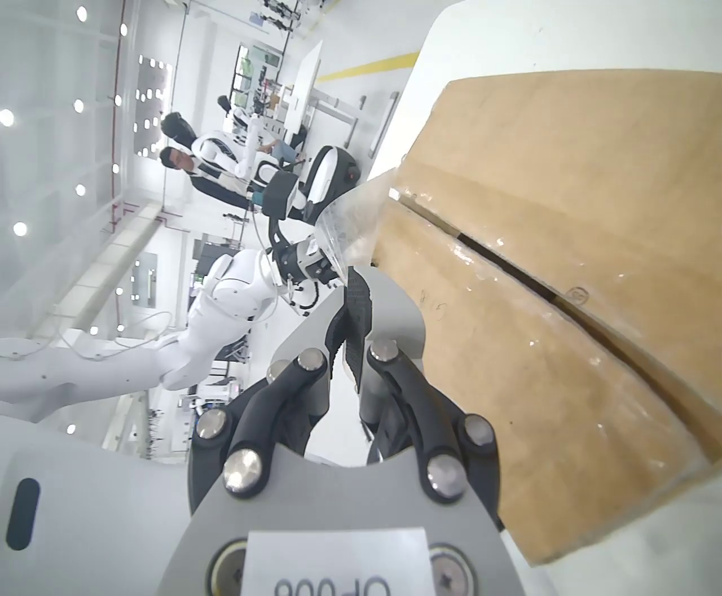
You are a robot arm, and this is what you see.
Q: I'd like the distance from the camera to the spot at pixel (222, 172). (in metres) Use a full sentence.
A: The spot at pixel (222, 172) has a depth from the camera of 2.00 meters.
Q: Please tell me whether the spot at pixel (312, 214) or the spot at pixel (418, 297) is farther from the camera. Use a full sentence.
A: When the spot at pixel (312, 214) and the spot at pixel (418, 297) are compared by camera distance, the farther is the spot at pixel (312, 214).
Q: Which object lies further away from the lens, the spot at pixel (393, 123) or the spot at pixel (143, 324)? Use a full sentence.
A: Comparing how far the spot at pixel (393, 123) and the spot at pixel (143, 324) are from the camera, the farther is the spot at pixel (143, 324).
Q: I want to know how far the spot at pixel (270, 136) is from the camera. (in metres) Use a full sentence.
A: The image puts the spot at pixel (270, 136) at a depth of 3.73 meters.
Q: Camera-to-spot at pixel (394, 131) range? (in metres) Use a full sentence.
A: The camera's distance to the spot at pixel (394, 131) comes out to 0.67 meters.
